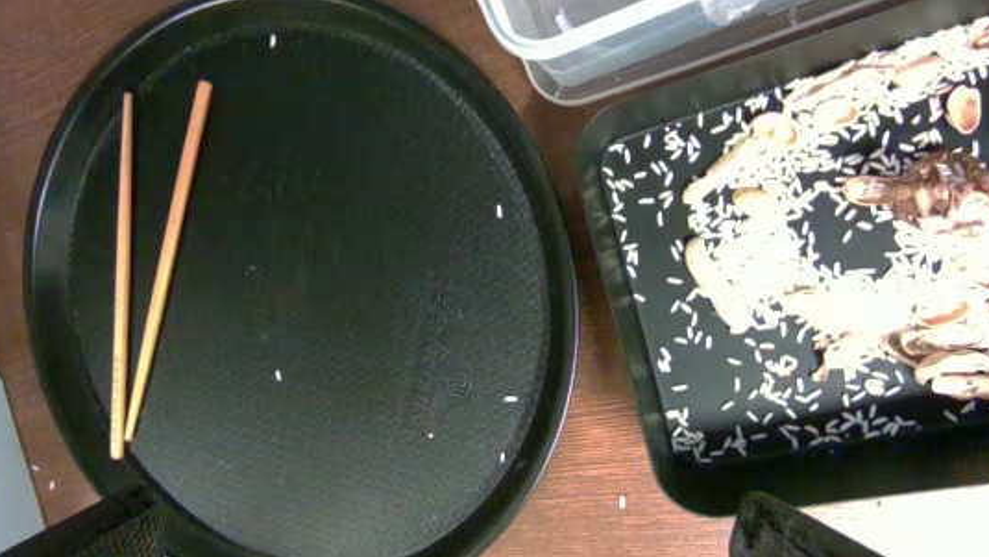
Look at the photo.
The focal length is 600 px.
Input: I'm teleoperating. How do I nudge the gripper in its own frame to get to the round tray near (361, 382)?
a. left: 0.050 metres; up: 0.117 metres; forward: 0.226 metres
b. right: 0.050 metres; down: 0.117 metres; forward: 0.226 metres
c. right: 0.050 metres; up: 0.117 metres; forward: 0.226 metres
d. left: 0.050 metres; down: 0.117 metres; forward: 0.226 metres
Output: d
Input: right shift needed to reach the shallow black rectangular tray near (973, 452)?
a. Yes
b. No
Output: a
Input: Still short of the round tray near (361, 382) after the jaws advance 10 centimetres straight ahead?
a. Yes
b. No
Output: a
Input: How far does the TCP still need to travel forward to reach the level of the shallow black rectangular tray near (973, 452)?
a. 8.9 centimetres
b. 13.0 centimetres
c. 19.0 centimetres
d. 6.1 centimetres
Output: b
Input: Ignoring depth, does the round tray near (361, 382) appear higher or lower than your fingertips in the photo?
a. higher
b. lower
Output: a
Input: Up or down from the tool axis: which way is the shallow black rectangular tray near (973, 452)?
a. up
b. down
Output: b
